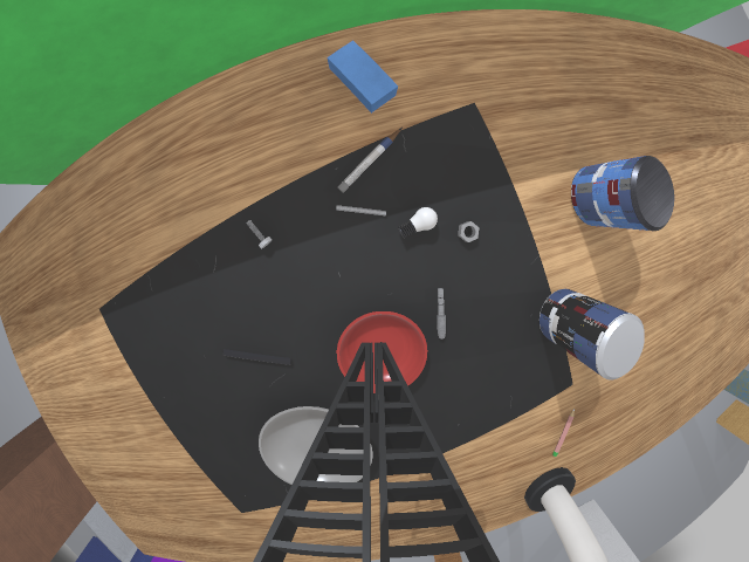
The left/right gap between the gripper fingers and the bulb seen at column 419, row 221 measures 0.05 m right.
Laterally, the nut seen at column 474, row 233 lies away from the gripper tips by 0.11 m right.
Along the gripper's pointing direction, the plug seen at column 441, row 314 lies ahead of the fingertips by 0.15 m.
